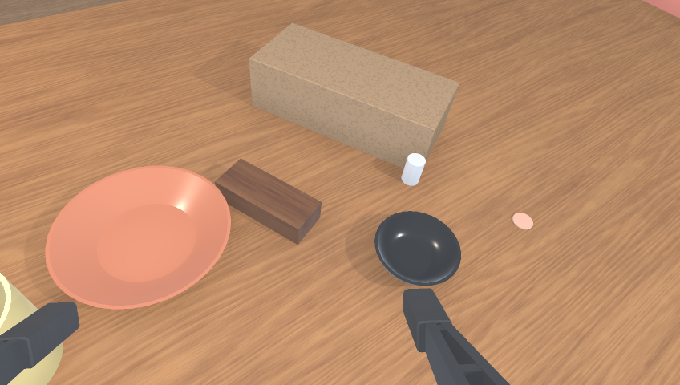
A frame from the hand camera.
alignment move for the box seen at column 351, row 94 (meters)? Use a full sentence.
The in-plane displacement between the gripper axis and the box seen at column 351, row 94 amounts to 0.053 metres to the right and 0.083 metres up.
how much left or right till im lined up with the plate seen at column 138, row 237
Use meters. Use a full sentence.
The side-to-side move that centers the gripper on the plate seen at column 138, row 237 is 0.148 metres to the left.
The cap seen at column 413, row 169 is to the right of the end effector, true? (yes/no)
Yes.
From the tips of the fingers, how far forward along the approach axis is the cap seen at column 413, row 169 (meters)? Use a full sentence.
The gripper's remaining advance to be level with the cap seen at column 413, row 169 is 0.318 metres.
